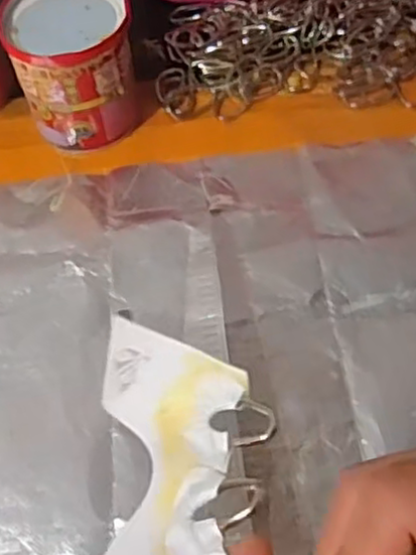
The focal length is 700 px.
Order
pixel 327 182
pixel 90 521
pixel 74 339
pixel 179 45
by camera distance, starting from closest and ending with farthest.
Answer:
pixel 90 521 < pixel 74 339 < pixel 327 182 < pixel 179 45

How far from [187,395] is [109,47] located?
182 millimetres

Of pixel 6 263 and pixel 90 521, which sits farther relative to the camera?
pixel 6 263

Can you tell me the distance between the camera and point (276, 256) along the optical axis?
36.4 cm

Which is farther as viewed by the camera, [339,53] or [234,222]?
[339,53]

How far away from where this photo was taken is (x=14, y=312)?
34.9cm

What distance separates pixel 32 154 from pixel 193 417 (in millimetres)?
201

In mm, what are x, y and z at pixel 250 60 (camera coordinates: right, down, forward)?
(26, -134, 422)

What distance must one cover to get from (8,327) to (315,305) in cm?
15.1

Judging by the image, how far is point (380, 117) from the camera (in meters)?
0.411

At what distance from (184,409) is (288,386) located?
7.1 centimetres

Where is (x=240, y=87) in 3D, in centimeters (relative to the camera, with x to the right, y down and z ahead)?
(2.0, -11.6, 41.8)

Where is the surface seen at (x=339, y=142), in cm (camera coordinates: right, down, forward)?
(7.6, -7.8, 40.2)

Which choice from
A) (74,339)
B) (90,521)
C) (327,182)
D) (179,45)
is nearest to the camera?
(90,521)

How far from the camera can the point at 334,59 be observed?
0.428 m

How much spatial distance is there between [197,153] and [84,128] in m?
0.067

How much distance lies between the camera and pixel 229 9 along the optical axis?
0.439 metres

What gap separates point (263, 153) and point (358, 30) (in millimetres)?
110

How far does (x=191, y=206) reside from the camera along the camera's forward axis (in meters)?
0.380

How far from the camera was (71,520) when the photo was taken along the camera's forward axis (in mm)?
306

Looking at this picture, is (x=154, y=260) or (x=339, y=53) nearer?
(x=154, y=260)

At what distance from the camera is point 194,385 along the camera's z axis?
28.2 cm

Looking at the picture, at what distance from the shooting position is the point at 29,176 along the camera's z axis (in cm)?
39.6
